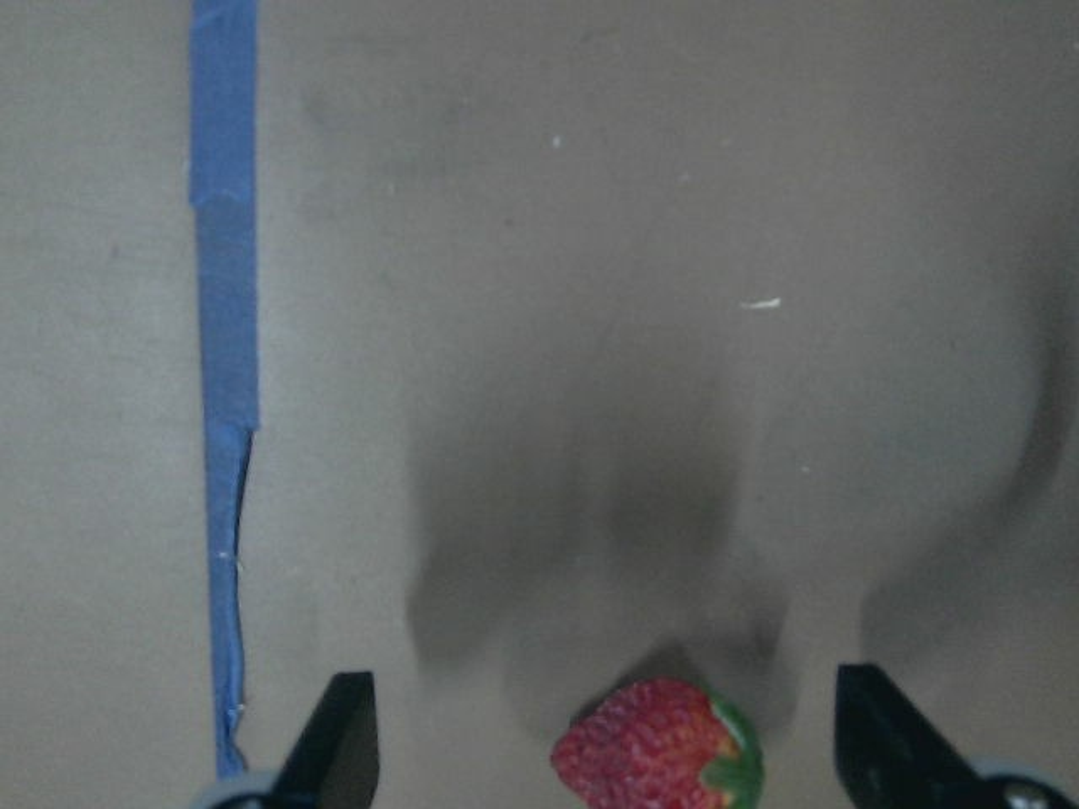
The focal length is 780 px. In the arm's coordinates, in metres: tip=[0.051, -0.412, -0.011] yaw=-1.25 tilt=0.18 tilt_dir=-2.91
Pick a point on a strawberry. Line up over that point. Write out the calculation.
Strawberry: at (665, 745)
Going straight down, the gripper lands at: (601, 689)
Gap right in the image ≈ 0.010 m
Gap up in the image ≈ 0.005 m (measured parallel to the ground, though from here the point appears below the landing spot)
Image right, in the arm's axes = (cos(yaw), sin(yaw)) = (cos(-1.25), sin(-1.25)) = (0.315, -0.949)
Image up, in the arm's axes = (-sin(yaw), cos(yaw)) = (0.949, 0.315)
Move = gap right · image right + gap up · image up = 0.010 · (0.315, -0.949) + 0.005 · (0.949, 0.315) = (0.008, -0.008) m
New position = tip + move = (0.051, -0.412) + (0.008, -0.008) = (0.059, -0.420) m
Distance to move = √(0.008² + (-0.008)²) = 0.011 m
Lined up before moving (within 0.02 m)? 0.011 < 0.02, so yes
